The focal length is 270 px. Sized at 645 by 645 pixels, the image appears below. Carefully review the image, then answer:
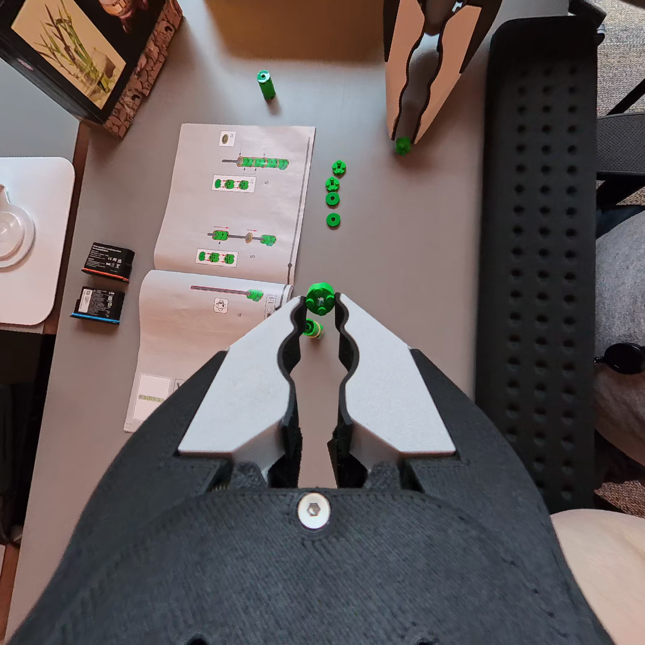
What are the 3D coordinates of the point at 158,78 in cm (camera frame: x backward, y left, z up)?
(-35.9, 21.8, 32.4)

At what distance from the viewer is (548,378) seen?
0.821 feet

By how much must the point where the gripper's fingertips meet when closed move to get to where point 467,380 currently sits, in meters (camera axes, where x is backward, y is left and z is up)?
(-0.125, -0.150, -0.074)

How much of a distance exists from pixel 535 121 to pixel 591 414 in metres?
0.288

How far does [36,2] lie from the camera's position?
0.246 m

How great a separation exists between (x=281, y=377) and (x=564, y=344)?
29.0 centimetres

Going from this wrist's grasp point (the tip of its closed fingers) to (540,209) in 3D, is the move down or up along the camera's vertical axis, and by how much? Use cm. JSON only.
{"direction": "up", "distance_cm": 9.7}

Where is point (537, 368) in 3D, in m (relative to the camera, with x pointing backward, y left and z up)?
(-0.252, -0.200, -0.043)

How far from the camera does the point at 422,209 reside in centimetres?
30.0

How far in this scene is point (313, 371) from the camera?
0.299 m

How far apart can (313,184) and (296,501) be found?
0.332 metres

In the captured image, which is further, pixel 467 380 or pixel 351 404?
pixel 467 380

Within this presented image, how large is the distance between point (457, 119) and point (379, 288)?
0.690 ft

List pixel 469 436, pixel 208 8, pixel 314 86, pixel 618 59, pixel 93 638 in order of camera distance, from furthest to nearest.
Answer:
pixel 618 59 > pixel 208 8 > pixel 314 86 > pixel 469 436 > pixel 93 638

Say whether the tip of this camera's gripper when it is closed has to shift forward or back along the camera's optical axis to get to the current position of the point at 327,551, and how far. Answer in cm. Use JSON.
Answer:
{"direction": "back", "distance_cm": 10.8}

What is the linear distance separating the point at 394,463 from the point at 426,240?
0.921ft

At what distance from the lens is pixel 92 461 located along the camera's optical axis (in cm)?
32.0

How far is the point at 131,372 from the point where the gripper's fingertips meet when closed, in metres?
0.296

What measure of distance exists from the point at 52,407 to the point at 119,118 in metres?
0.370

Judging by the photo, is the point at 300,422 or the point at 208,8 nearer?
the point at 300,422

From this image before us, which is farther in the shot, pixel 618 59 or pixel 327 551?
pixel 618 59

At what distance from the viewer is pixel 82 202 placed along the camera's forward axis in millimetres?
356

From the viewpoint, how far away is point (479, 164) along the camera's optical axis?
0.297m

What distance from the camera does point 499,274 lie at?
0.870 ft

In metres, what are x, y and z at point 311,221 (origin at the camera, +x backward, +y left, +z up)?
(-0.315, 0.013, 0.117)

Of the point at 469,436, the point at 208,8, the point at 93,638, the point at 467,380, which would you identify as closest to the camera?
the point at 93,638

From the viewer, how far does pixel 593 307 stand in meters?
0.252
